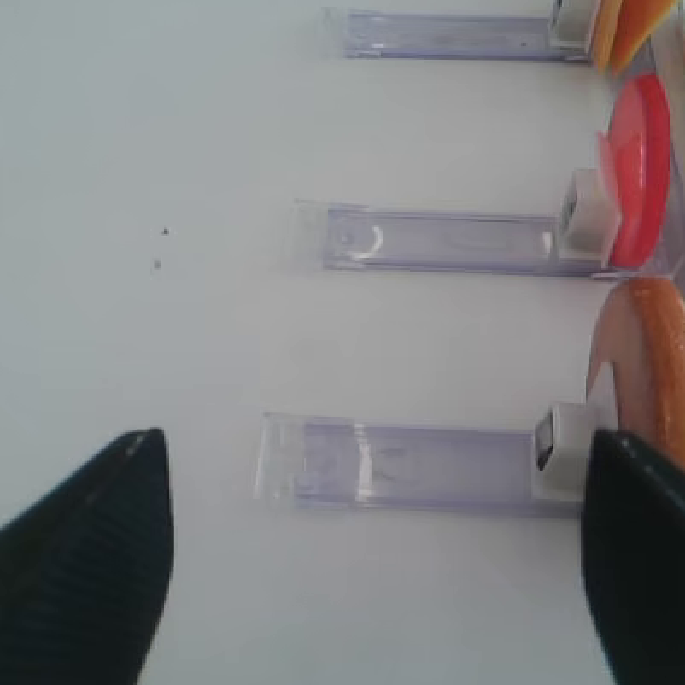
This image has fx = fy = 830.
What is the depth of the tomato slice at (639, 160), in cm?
34.4
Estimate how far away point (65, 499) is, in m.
0.094
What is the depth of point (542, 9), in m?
0.501
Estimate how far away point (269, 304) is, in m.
0.376
